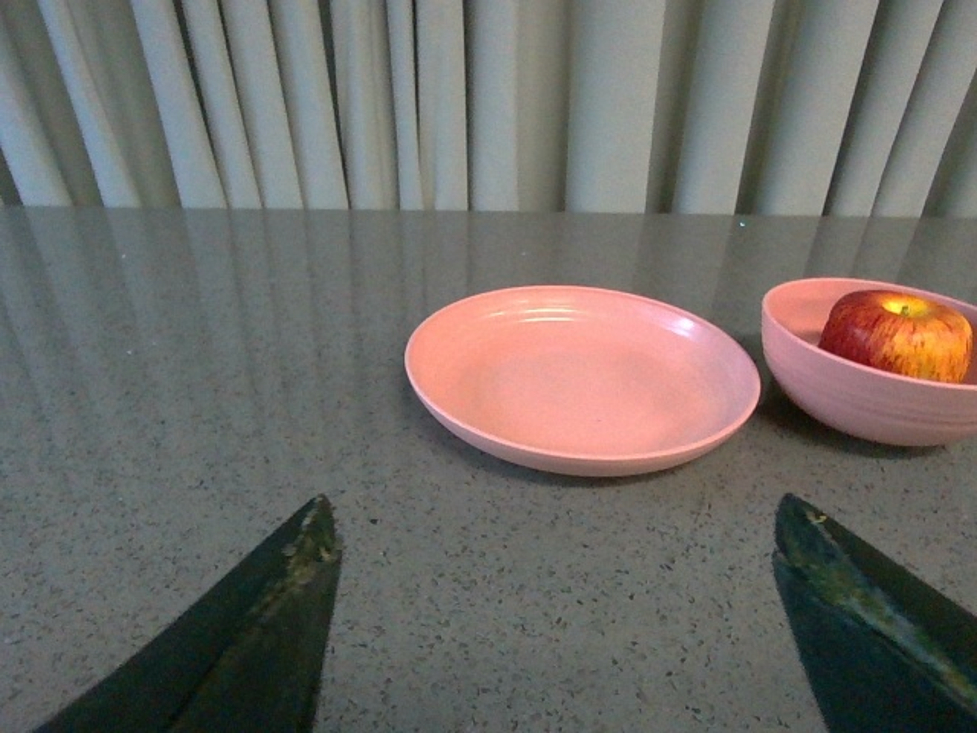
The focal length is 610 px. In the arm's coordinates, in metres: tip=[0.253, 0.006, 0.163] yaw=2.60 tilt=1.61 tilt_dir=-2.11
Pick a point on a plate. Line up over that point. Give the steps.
Plate: at (580, 374)
Where the gripper would land: below the picture
Error right in the picture ≈ 0.052 m
Error up in the picture ≈ 0.249 m
Picture right, in the arm's axes = (cos(yaw), sin(yaw)) = (cos(2.60), sin(2.60)) = (-0.857, 0.516)
Picture up, in the arm's axes = (-sin(yaw), cos(yaw)) = (-0.516, -0.857)
Move = error right * picture right + error up * picture up = 0.052 * (-0.857, 0.516) + 0.249 * (-0.516, -0.857) = (-0.173, -0.187) m
Goal = tip + move = (0.253, 0.006) + (-0.173, -0.187) = (0.080, -0.181) m
Length of the move = sqrt((-0.173)^2 + (-0.187)^2) = 0.255 m
Lined up to begin with (within 0.02 m)? 0.255 >= 0.02, so no
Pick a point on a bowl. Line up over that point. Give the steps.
Bowl: at (857, 405)
Where the gripper would land: below the picture
Error right in the picture ≈ 0.172 m
Error up in the picture ≈ 0.169 m
Picture right, in the arm's axes = (cos(yaw), sin(yaw)) = (cos(2.60), sin(2.60)) = (-0.857, 0.516)
Picture up, in the arm's axes = (-sin(yaw), cos(yaw)) = (-0.516, -0.857)
Move = error right * picture right + error up * picture up = 0.172 * (-0.857, 0.516) + 0.169 * (-0.516, -0.857) = (-0.235, -0.056) m
Goal = tip + move = (0.253, 0.006) + (-0.235, -0.056) = (0.018, -0.050) m
Length of the move = sqrt((-0.235)^2 + (-0.056)^2) = 0.242 m
Lined up to begin with (within 0.02 m)? 0.242 >= 0.02, so no
